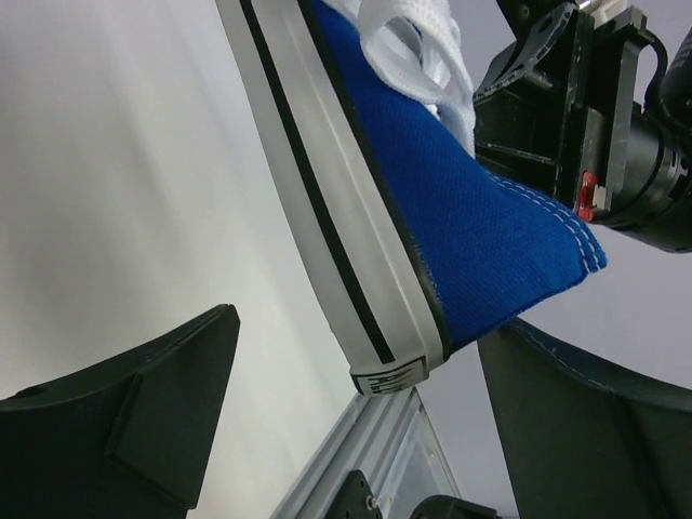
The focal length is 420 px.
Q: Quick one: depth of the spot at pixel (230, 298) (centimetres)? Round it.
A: I'd estimate 37 cm.
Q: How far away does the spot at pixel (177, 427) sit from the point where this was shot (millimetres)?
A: Its depth is about 100 mm.
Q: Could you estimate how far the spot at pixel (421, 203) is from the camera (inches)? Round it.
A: It's about 4 in away.
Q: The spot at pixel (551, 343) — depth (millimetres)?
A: Approximately 103 mm.
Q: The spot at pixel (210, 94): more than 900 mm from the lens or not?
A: Nope
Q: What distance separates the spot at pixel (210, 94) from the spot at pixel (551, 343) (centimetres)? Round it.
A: I'd say 42 cm.
